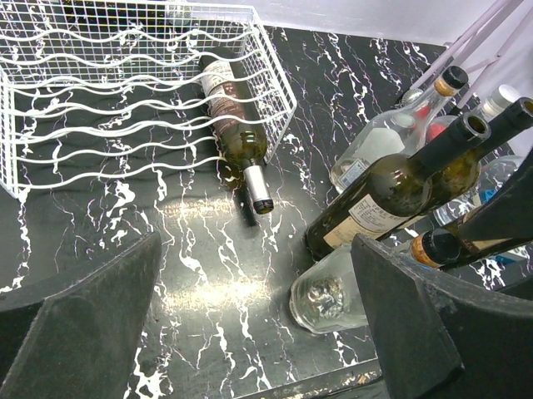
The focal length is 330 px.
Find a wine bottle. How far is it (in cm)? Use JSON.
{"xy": [391, 191], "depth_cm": 34.5}
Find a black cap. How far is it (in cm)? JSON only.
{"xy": [454, 75], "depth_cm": 37.4}
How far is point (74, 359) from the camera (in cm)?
8.0
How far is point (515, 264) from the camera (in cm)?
61.0
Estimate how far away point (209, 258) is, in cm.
46.2
